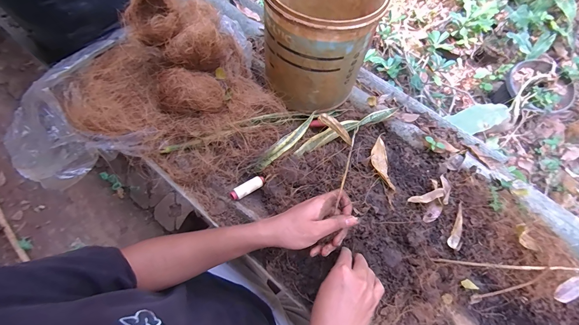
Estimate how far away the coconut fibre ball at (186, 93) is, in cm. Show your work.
Endpoints: (156, 91), (224, 91)
Actual span ≈ 11.1 cm
Apparent span = 224 - 156 = 68 px
Focal length ≈ 280 px
Depth = focal length × actual span / apparent span = 280 × 11.1 / 68 = 45.7 cm
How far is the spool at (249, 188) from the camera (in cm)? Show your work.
Endpoints: (231, 197), (264, 178)
Actual span ≈ 6.2 cm
Apparent span = √((264 - 231)² + (197 - 178)²) = 38 px
Depth = focal length × actual span / apparent span = 280 × 6.2 / 38 = 45.7 cm
